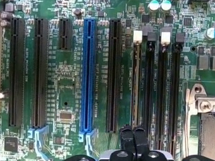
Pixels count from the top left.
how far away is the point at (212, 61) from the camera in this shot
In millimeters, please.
~186 mm
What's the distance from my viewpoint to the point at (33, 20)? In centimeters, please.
~20.3 cm
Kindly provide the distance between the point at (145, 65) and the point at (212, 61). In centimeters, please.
~5.2 cm
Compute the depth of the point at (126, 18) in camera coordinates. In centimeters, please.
~19.5 cm
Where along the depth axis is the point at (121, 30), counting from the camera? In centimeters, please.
~19.0 cm
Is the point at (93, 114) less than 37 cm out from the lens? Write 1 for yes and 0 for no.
1
